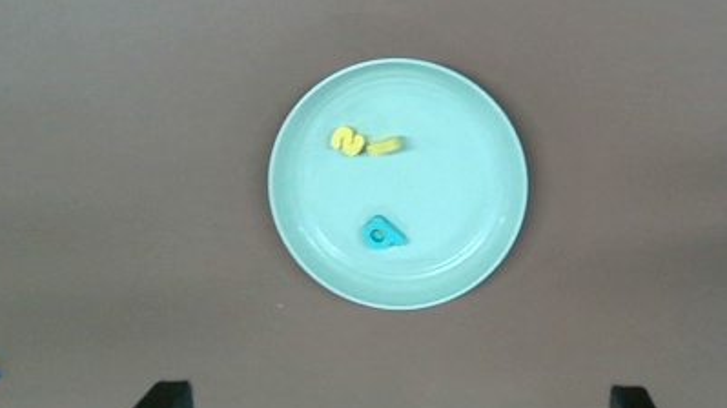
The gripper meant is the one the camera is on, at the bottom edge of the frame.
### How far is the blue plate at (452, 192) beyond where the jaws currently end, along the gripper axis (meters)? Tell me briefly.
Approx. 0.399 m.

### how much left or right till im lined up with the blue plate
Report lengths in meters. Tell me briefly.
0.013 m to the right, roughly.

